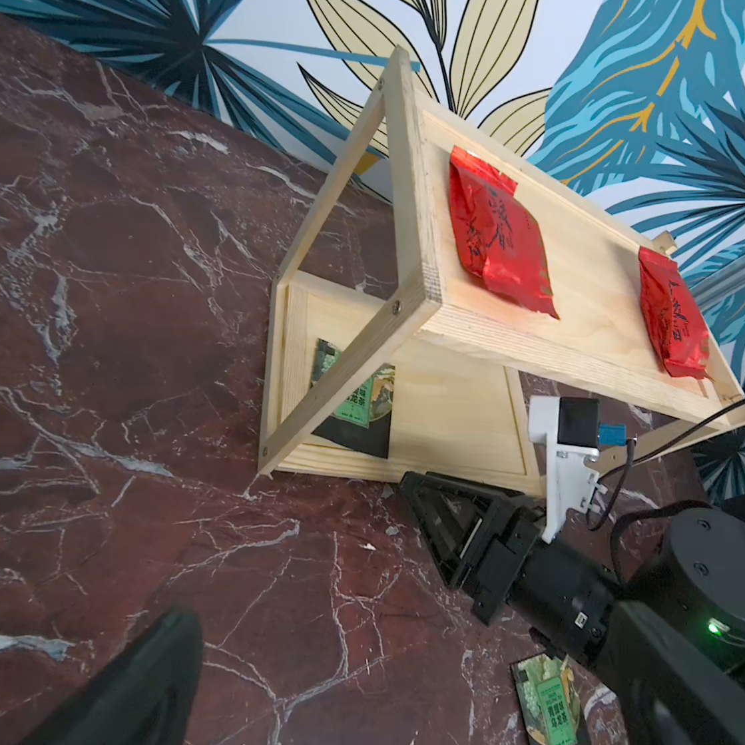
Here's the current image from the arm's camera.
(1) Aligning with the red tea bag at [496, 229]. Lateral correction? Vertical correction, in millimeters? Roughly is fine. Digits only. Use signs: + is right and up.
Solution: [49, 44]
(2) find the forward offset of the red tea bag at [496, 229] from the fingertips along the gripper's pointing direction
Report lengths in millimeters. Roughly is fine. Digits only.
Solution: 179
